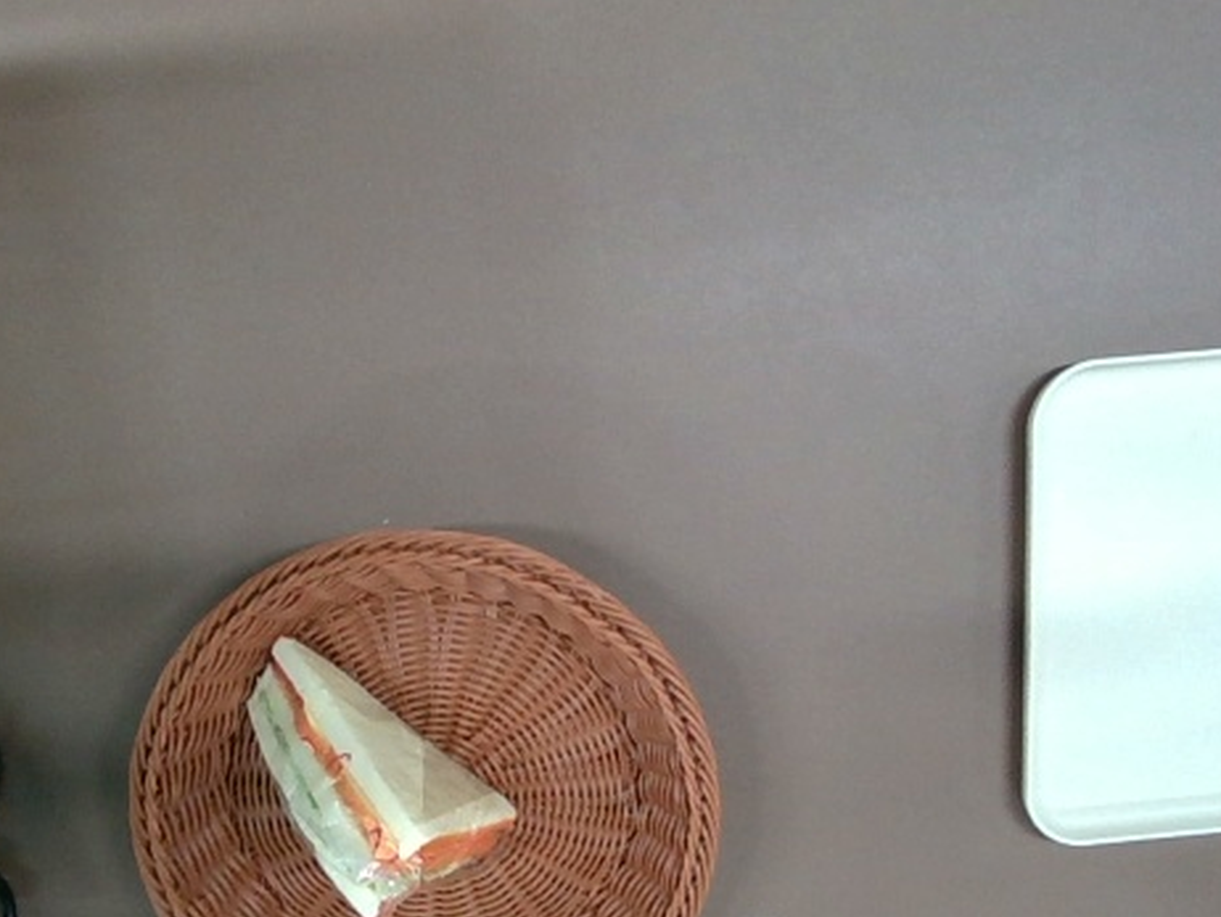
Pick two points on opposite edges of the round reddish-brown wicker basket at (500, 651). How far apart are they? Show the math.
Actual span ~ 28.8 cm
Opposite edges: (133, 803), (717, 803)
Apparent span = 717 - 133 = 584 px
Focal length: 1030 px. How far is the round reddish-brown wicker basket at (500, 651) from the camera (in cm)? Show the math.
Distance from the camera = focal length * actual span / apparent span = 1030 * 28.8 / 584 = 50.8 cm
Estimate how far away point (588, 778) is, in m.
0.546
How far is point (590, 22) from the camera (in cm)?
47.9
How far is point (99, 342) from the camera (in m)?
0.506
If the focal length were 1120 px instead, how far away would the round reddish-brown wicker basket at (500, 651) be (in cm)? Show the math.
Distance from the camera = focal length * actual span / apparent span = 1120 * 28.8 / 584 = 55.2 cm
